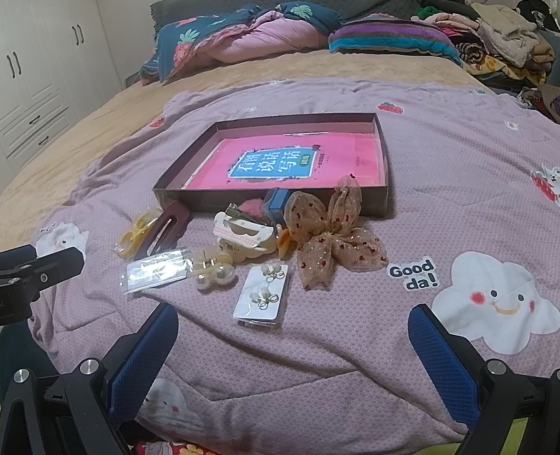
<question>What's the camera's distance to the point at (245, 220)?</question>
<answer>around 306 mm</answer>
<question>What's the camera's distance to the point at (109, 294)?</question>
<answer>around 285 mm</answer>
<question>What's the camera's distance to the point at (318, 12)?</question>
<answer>around 1113 mm</answer>
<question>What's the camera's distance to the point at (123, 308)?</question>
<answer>around 268 mm</answer>
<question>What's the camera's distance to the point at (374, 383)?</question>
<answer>around 193 mm</answer>
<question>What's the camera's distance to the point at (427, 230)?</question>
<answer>around 274 mm</answer>
